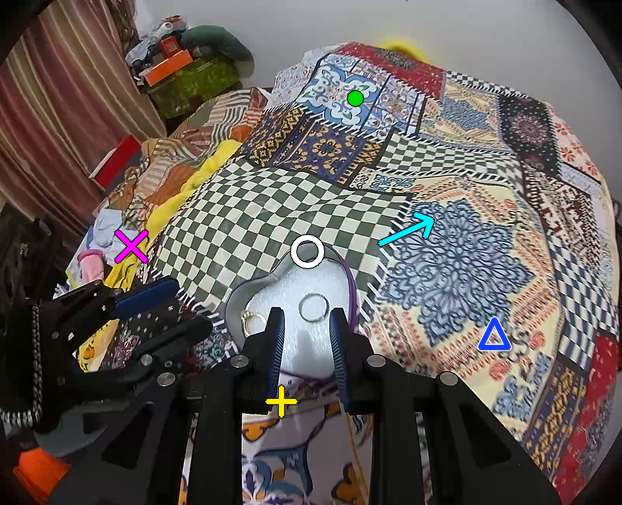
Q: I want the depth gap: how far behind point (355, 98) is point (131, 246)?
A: 15.1 centimeters.
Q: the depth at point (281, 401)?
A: 15.9 centimeters.
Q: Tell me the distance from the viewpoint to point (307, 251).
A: 18.3 centimeters.
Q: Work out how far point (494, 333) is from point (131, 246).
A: 66.7 centimeters.
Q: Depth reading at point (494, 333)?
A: 12.0 centimeters.
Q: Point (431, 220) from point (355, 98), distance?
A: 27.7 centimeters.
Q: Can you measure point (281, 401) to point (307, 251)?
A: 11.8 centimeters.
